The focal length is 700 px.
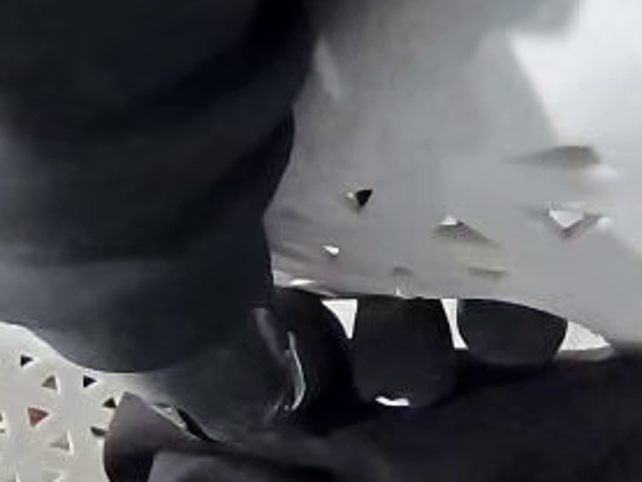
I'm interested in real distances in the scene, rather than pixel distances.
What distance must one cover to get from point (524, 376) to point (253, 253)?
0.05 meters

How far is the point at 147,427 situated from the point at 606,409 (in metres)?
0.09

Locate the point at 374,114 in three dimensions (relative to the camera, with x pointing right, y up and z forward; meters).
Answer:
(0.005, 0.012, 0.071)

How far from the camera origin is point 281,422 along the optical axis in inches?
4.30

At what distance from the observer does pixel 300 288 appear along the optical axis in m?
0.12

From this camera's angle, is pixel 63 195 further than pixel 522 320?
No

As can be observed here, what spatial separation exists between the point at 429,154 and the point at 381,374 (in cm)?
4.7

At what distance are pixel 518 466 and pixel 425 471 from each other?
14 mm

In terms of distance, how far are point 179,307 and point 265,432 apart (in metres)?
0.04

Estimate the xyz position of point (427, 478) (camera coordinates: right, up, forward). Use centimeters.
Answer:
(1.6, -3.5, 9.9)

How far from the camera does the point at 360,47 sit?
0.216 ft

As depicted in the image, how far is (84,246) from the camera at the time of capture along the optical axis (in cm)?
6.6

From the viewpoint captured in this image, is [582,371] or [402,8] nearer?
[402,8]

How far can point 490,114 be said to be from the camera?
0.06m

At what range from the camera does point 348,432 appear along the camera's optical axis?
0.11 m

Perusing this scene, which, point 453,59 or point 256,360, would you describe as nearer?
point 453,59

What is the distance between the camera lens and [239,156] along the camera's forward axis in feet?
0.21

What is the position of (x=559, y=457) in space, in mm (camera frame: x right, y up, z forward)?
(35, -32, 97)

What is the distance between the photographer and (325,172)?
3.19 inches

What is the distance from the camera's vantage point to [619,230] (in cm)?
7.3

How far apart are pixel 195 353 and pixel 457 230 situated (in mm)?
34
